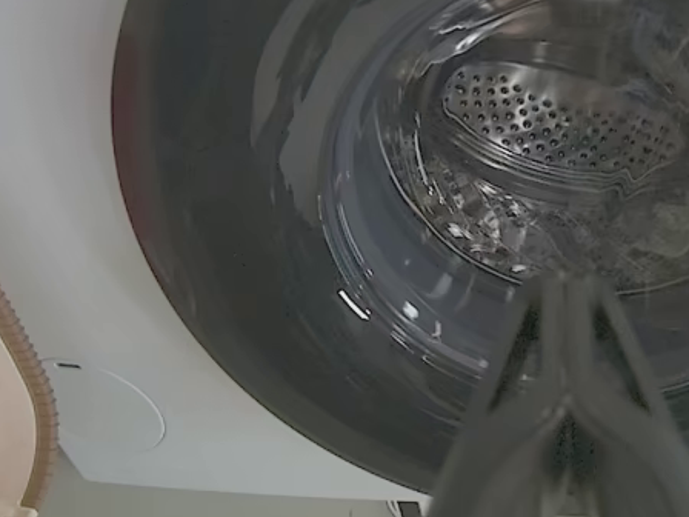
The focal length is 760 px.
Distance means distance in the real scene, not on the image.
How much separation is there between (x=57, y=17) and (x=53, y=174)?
11.7 centimetres

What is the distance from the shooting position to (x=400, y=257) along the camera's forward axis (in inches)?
20.12

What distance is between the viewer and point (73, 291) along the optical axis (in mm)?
612

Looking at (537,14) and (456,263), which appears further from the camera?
(456,263)

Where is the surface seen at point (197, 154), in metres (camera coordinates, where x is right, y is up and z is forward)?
(-0.078, 0.058, 0.449)

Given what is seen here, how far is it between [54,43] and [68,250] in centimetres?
16.5

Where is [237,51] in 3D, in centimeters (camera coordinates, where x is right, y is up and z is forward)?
(-5.3, 10.4, 40.1)

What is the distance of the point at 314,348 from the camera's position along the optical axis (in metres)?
0.53

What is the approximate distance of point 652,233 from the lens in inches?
18.34

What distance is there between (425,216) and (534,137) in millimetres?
94

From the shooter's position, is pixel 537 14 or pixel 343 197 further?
pixel 343 197

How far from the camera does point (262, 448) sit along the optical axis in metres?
0.70

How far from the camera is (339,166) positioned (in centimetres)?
46.5

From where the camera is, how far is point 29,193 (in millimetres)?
558

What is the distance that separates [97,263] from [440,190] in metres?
0.24

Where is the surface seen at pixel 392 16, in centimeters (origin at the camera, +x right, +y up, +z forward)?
(2.2, 12.2, 38.5)

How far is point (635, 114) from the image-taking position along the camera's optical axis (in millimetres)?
413

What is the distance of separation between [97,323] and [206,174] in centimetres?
22.5

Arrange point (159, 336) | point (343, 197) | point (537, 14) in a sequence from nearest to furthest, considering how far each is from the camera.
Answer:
point (537, 14) → point (343, 197) → point (159, 336)

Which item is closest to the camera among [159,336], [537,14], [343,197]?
[537,14]

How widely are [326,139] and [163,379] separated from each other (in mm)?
300

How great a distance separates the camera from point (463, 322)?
52.8 cm
